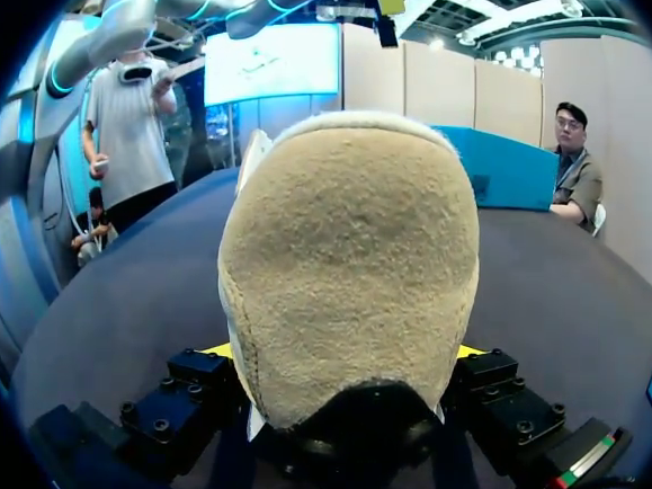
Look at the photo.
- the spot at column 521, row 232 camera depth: 27.1 centimeters
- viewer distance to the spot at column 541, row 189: 34.9 centimeters
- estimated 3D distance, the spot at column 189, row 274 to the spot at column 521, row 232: 44.3 centimeters
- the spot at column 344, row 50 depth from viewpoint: 145.4 centimeters
